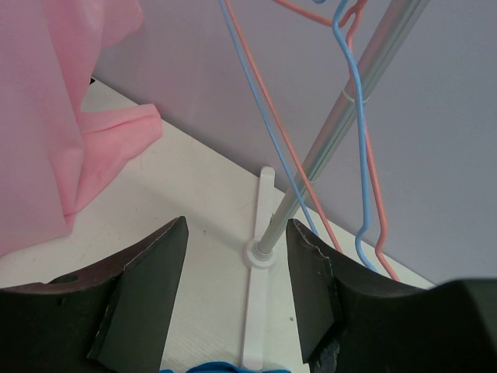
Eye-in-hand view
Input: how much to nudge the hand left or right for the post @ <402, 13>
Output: It comes to 9.8 cm right.
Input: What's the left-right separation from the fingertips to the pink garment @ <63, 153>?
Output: For the pink garment @ <63, 153>: 27.3 cm left.
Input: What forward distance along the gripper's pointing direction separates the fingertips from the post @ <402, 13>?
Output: I'd say 11.6 cm.
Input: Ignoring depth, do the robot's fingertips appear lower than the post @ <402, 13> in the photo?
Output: Yes.
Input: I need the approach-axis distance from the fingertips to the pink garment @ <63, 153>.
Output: 24.5 cm along the approach axis.
